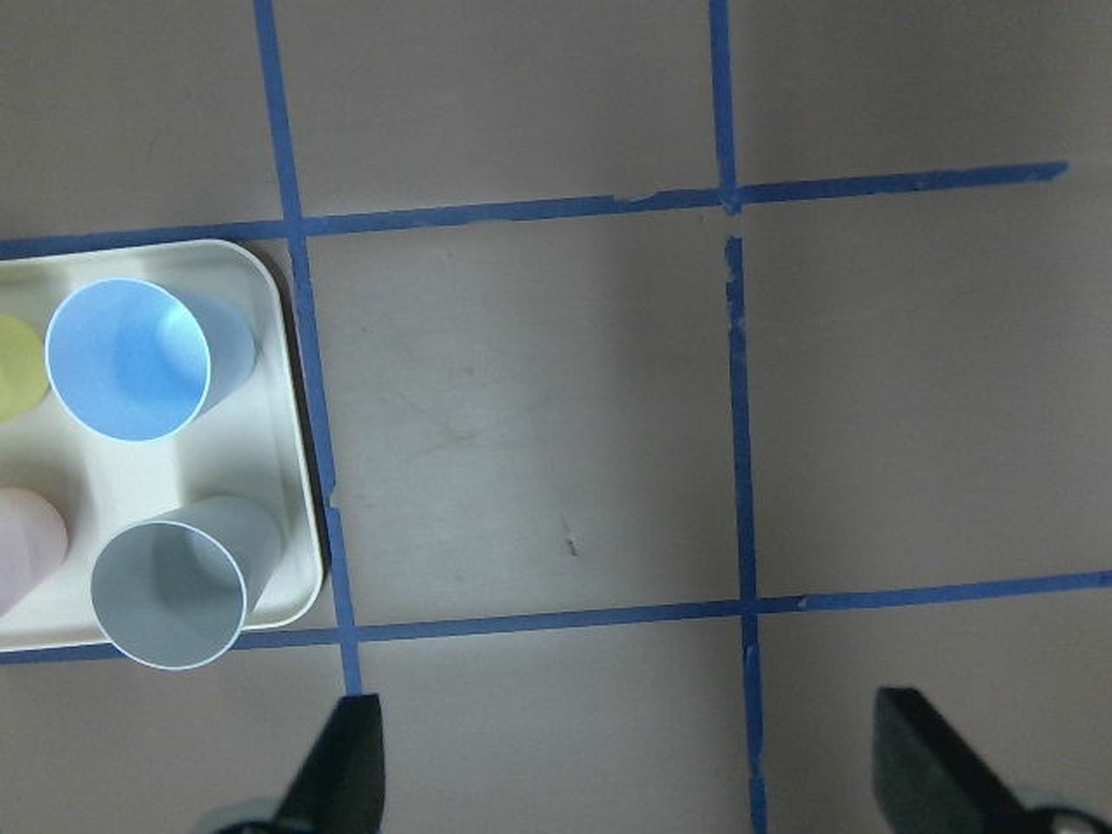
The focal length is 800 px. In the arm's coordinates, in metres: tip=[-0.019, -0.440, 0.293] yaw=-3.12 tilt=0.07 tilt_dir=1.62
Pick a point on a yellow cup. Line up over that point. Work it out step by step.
Yellow cup: pixel (25, 383)
Going straight down, the gripper lands at: (581, 425)
Error right in the picture ≈ -0.292 m
Error up in the picture ≈ 0.032 m
Picture right, in the arm's axes = (cos(yaw), sin(yaw)) = (cos(-3.12), sin(-3.12)) = (-1.000, -0.022)
Picture up, in the arm's axes = (-sin(yaw), cos(yaw)) = (0.022, -1.000)
Move = error right × picture right + error up × picture up = -0.292 × (-1.000, -0.022) + 0.032 × (0.022, -1.000) = (0.293, -0.026) m
New position = tip + move = (-0.019, -0.440) + (0.293, -0.026) = (0.274, -0.466) m
Length of the move = √(0.293² + (-0.026)²) = 0.294 m
Already lined up (within 0.02 m)? 0.294 ≥ 0.02, so no
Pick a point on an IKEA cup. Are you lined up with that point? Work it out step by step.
IKEA cup: pixel (32, 529)
Going straight down, the gripper lands at: (581, 425)
Error right in the picture ≈ -0.294 m
Error up in the picture ≈ -0.045 m
Picture right, in the arm's axes = (cos(yaw), sin(yaw)) = (cos(-3.12), sin(-3.12)) = (-1.000, -0.022)
Picture up, in the arm's axes = (-sin(yaw), cos(yaw)) = (0.022, -1.000)
Move = error right × picture right + error up × picture up = -0.294 × (-1.000, -0.022) + (-0.045) × (0.022, -1.000) = (0.293, 0.051) m
New position = tip + move = (-0.019, -0.440) + (0.293, 0.051) = (0.274, -0.389) m
Length of the move = √(0.293² + 0.051²) = 0.297 m
Lined up (within 0.02 m)? 0.297 ≥ 0.02, so no
